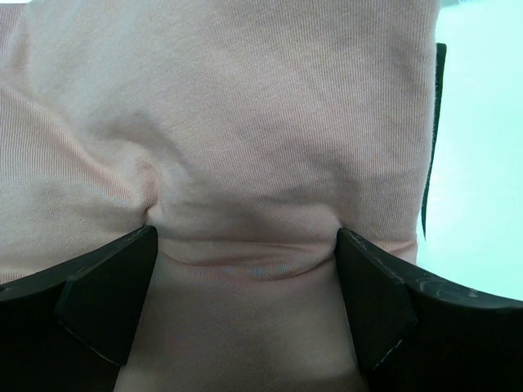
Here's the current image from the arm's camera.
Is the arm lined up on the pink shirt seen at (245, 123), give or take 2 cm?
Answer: nope
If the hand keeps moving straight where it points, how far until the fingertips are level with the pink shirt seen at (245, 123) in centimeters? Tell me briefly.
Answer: Looks like 2.8 cm.
